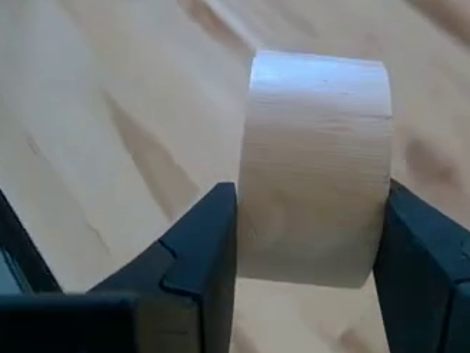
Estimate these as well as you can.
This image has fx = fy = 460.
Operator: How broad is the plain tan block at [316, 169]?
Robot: around 3.0cm
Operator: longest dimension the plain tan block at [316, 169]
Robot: around 5.1cm
